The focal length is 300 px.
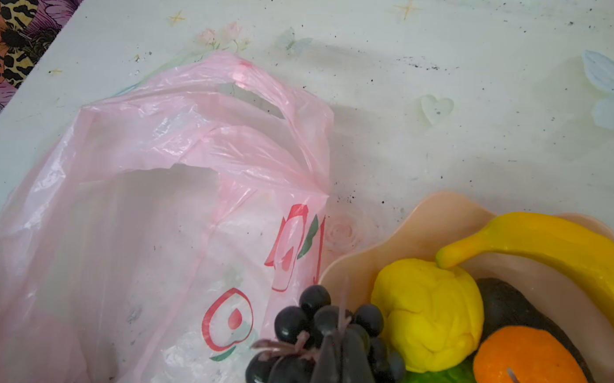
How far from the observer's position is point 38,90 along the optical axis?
0.476 m

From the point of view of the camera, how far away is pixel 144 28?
45.9 cm

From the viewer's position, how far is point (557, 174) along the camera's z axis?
0.792ft

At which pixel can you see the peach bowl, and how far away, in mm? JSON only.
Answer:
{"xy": [383, 248], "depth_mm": 219}

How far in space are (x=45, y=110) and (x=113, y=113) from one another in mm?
318

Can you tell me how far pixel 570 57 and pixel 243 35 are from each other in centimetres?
38.2

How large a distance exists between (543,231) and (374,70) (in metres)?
0.232

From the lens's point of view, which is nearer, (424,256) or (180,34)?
(424,256)

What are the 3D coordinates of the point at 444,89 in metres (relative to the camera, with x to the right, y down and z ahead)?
(0.147, -0.101, 0.296)

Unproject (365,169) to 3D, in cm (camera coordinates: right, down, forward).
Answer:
(6.1, -2.0, 29.5)

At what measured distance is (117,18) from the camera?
48.4cm

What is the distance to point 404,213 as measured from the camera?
271mm

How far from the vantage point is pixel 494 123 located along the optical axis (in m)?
0.271

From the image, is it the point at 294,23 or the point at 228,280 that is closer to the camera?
the point at 228,280

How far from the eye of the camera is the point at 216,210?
12.94 inches

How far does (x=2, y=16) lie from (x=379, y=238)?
0.655 meters

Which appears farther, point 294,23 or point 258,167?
point 294,23

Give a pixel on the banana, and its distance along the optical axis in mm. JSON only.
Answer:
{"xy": [612, 280], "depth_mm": 145}

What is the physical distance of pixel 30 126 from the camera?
45.6cm
